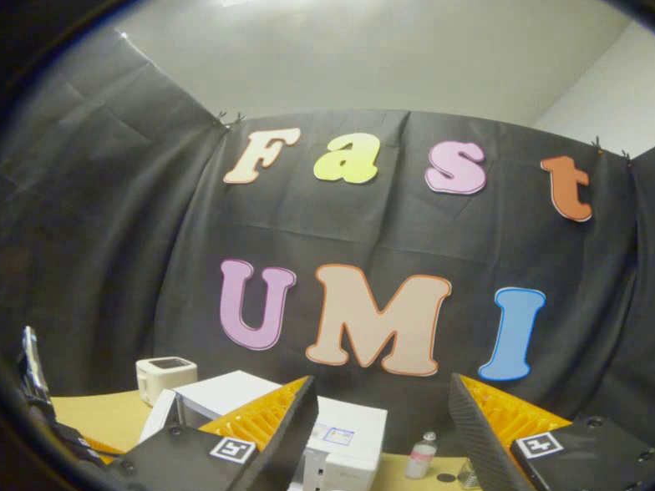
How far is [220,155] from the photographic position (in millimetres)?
1063

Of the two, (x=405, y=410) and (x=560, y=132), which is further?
(x=560, y=132)

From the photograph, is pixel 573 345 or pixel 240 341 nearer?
pixel 573 345

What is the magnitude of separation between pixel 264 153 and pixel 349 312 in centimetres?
74.7

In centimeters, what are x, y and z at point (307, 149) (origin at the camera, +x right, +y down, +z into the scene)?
(-8.5, -39.8, 91.5)

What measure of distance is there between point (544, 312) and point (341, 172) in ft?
2.577

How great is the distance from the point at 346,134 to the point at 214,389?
96.6 centimetres

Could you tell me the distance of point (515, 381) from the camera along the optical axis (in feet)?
1.635

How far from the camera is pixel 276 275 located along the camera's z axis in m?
0.787

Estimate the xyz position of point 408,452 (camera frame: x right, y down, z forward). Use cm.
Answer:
(19.4, 68.3, 52.2)

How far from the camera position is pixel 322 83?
160.0 centimetres

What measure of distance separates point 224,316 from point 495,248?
2.798 ft

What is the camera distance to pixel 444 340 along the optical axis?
597mm

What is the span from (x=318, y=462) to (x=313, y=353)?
40.3 centimetres

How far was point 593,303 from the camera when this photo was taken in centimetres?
45.5

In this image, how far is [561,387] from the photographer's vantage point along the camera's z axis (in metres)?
0.431

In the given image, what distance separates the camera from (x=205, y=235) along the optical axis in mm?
918

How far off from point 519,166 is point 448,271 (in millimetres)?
462

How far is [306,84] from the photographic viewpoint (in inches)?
64.10

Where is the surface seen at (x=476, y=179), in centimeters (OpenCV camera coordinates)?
(43.2, -23.7, 68.1)

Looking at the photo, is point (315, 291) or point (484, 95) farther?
point (484, 95)

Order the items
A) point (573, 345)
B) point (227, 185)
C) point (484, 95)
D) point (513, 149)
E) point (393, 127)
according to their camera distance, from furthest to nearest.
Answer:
point (484, 95) > point (227, 185) > point (393, 127) > point (513, 149) > point (573, 345)

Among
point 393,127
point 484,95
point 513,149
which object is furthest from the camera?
point 484,95
